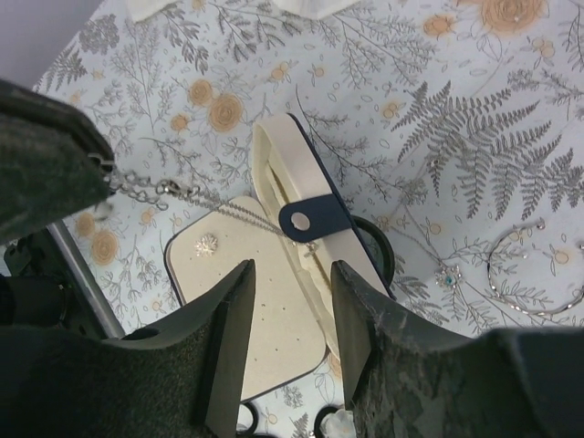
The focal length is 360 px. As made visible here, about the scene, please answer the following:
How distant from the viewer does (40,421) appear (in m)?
0.031

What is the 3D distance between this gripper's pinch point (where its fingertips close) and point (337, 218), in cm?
4.8

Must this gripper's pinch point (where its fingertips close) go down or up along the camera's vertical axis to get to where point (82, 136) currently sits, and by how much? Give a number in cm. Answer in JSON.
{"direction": "up", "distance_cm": 3.4}

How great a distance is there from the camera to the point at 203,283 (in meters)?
0.311

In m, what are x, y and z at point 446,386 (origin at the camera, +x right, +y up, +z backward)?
(0.019, -0.021, -0.045)

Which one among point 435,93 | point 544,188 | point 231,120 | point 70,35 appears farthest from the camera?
point 70,35

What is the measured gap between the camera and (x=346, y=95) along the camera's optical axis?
321 mm

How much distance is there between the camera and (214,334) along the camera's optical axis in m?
0.078

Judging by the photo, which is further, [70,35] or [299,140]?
[70,35]

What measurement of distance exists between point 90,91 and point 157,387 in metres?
0.476

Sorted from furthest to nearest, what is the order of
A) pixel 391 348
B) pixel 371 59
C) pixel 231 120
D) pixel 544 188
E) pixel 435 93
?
pixel 231 120 → pixel 371 59 → pixel 435 93 → pixel 544 188 → pixel 391 348

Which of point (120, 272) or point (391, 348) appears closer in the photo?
point (391, 348)

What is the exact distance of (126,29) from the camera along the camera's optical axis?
1.378 ft

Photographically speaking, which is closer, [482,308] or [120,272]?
[482,308]

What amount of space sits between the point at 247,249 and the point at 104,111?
267 millimetres

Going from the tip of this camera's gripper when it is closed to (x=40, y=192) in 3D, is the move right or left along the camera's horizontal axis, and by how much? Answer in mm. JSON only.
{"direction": "left", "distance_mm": 41}

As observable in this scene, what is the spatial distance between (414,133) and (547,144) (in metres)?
0.097

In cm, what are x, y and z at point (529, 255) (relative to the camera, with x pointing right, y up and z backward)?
(17.4, -2.4, -26.2)

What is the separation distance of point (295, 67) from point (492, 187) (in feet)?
0.678

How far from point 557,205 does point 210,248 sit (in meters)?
0.273

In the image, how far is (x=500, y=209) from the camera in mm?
271

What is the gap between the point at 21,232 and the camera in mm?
61

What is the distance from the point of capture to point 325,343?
0.885 ft

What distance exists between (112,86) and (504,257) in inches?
17.45

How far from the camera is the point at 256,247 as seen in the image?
29.7 cm

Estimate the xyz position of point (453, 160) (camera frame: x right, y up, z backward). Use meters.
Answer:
(0.128, 0.051, -0.286)

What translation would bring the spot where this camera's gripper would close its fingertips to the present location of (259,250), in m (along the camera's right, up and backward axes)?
(-0.029, -0.004, -0.147)
